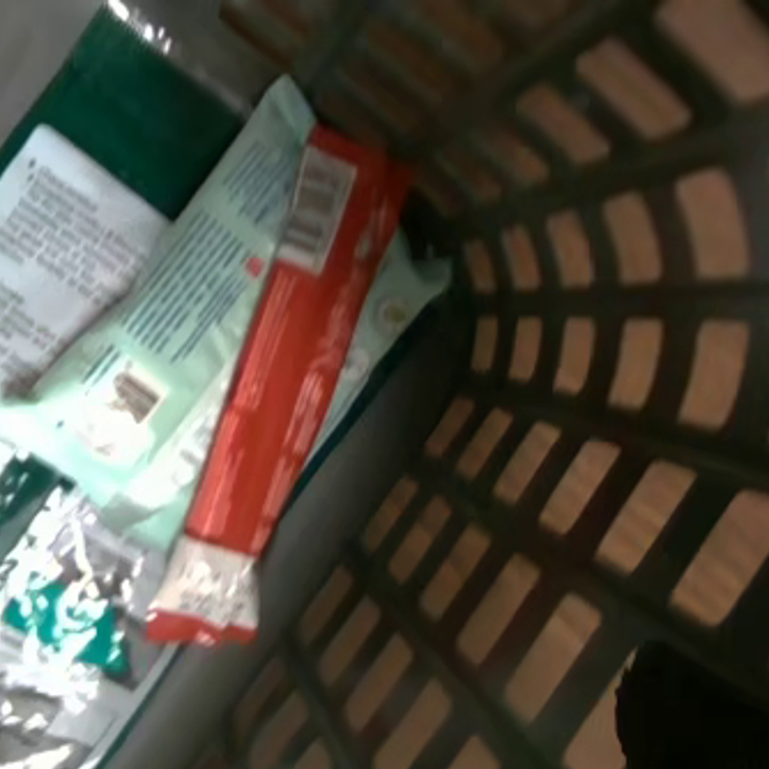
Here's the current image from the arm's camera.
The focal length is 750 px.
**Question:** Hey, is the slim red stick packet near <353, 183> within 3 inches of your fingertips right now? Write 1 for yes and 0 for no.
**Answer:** 0

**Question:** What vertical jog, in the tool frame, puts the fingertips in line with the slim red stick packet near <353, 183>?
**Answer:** up: 1.5 inches

